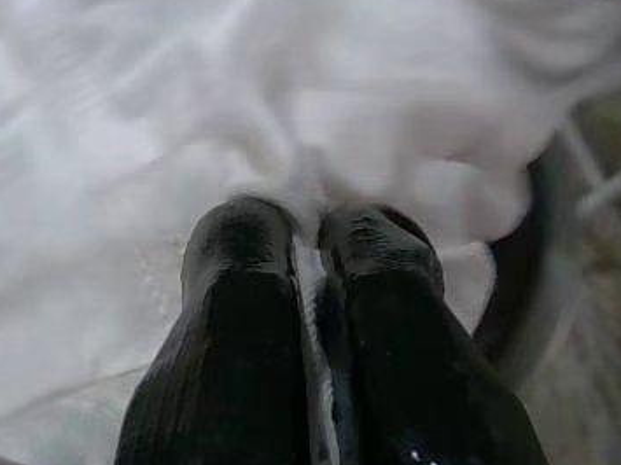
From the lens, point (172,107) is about 5in away.
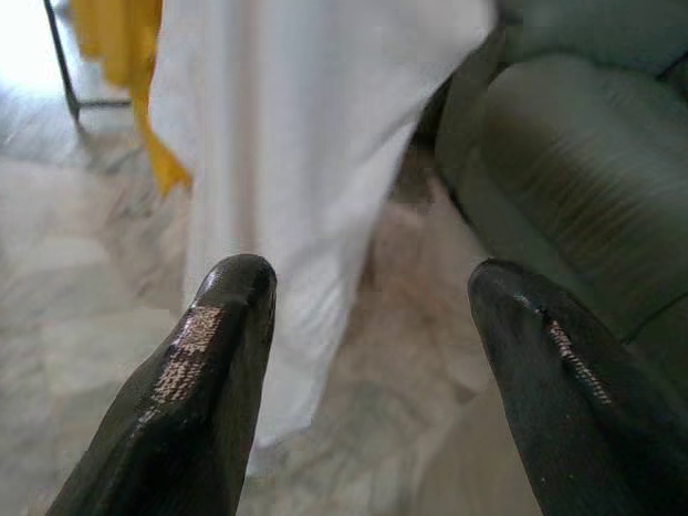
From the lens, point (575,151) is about 32in away.
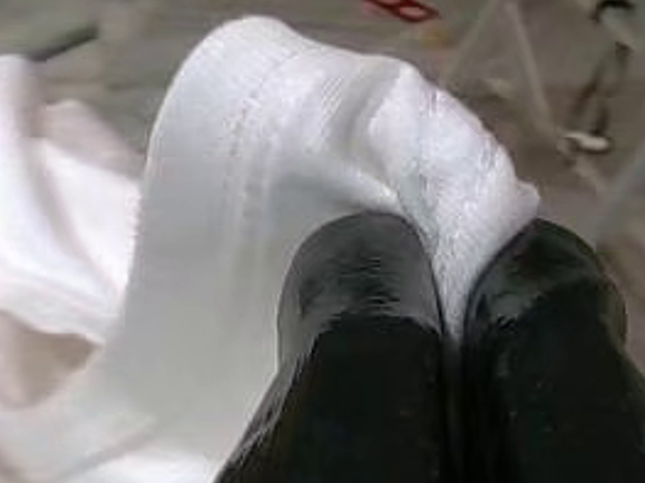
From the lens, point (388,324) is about 3in away.
